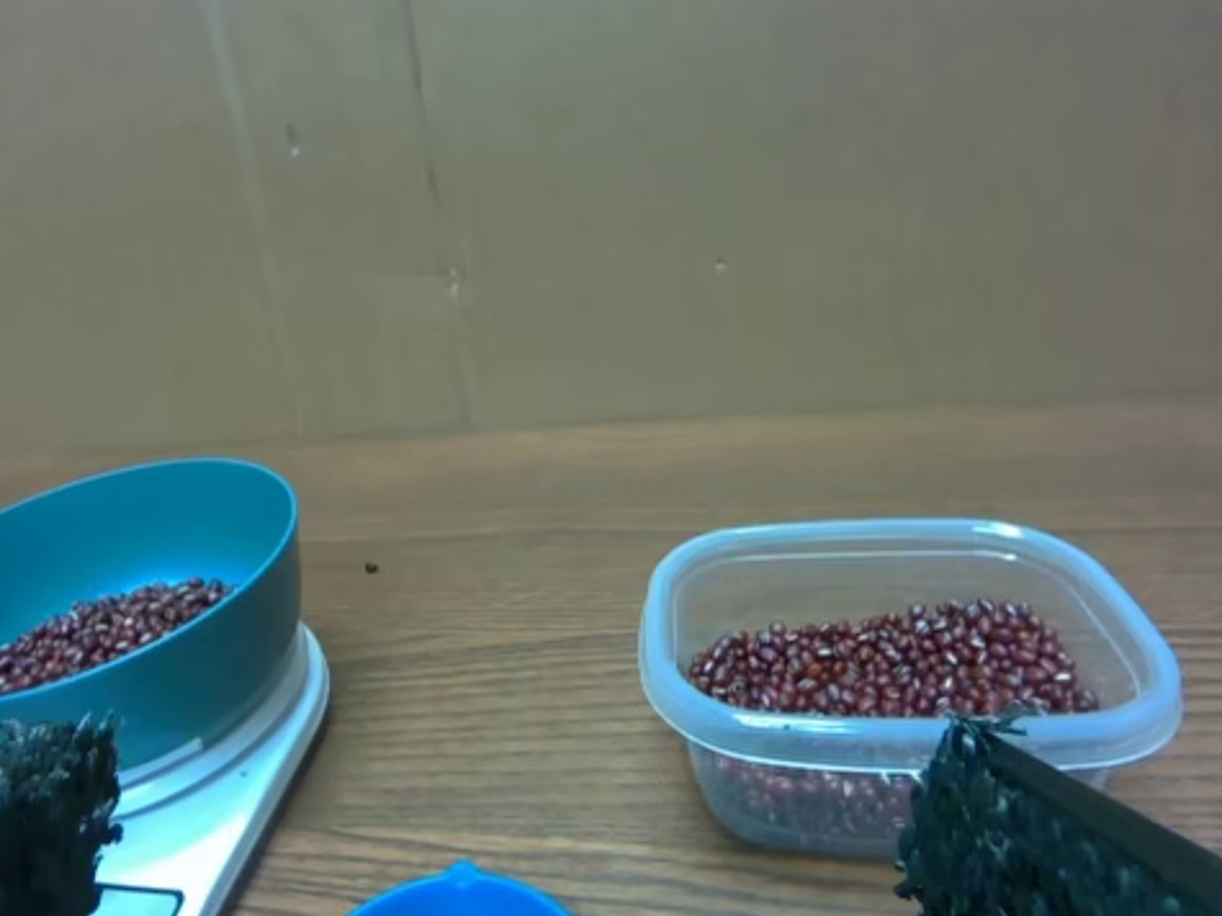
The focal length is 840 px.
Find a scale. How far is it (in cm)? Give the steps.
Pixel: (204, 796)
Edge pixels: (160, 756), (271, 817)
Span in pixels = sqrt((271 - 160)^2 + (817 - 756)^2) = 127 px
Physical span: about 4.7 cm
Distance from the camera = focal length * physical span / span in pixels = 840 * 4.7 / 127 = 31.1 cm
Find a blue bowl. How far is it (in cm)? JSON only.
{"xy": [158, 523], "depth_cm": 40.2}
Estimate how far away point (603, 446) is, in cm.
60.1
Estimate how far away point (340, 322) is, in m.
0.638
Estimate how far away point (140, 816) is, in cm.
30.6
